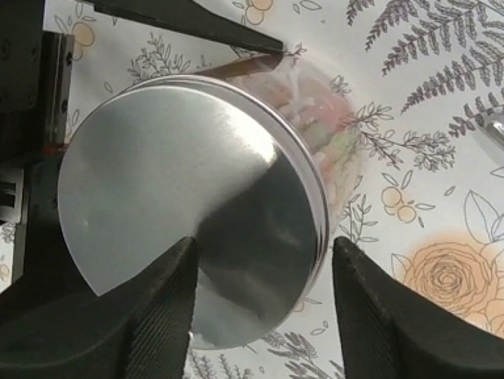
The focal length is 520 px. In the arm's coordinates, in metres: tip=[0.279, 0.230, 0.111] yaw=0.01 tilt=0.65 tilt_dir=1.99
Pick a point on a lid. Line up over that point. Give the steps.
Lid: at (177, 213)
Where the gripper would land: (263, 247)
Error right in the image: about -0.026 m
Error up in the image: about 0.008 m
Image right, in the arm's axes = (cos(yaw), sin(yaw)) = (cos(0.01), sin(0.01)) = (1.000, 0.010)
Image up, in the arm's axes = (-sin(yaw), cos(yaw)) = (-0.010, 1.000)
Move = error right * image right + error up * image up = -0.026 * (1.000, 0.010) + 0.008 * (-0.010, 1.000) = (-0.026, 0.008) m
Goal = tip + move = (0.279, 0.230) + (-0.026, 0.008) = (0.253, 0.238) m
Length of the move = sqrt((-0.026)^2 + 0.008^2) = 0.027 m
Lined up before moving (within 0.02 m)? 0.027 >= 0.02, so no
